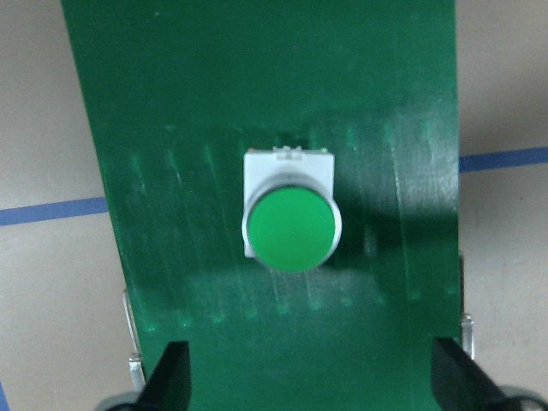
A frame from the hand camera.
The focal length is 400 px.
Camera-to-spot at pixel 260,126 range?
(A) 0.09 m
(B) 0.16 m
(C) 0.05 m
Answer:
B
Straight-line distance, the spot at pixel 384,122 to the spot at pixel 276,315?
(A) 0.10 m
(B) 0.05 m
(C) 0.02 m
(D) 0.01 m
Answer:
A
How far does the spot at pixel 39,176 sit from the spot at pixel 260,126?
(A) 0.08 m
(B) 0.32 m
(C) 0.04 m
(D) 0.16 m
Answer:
D
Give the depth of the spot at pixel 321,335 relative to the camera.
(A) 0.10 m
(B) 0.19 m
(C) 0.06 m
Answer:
B
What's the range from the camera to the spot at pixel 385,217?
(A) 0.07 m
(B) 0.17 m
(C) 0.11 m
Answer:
B
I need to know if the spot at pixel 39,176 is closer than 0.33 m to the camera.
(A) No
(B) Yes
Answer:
B
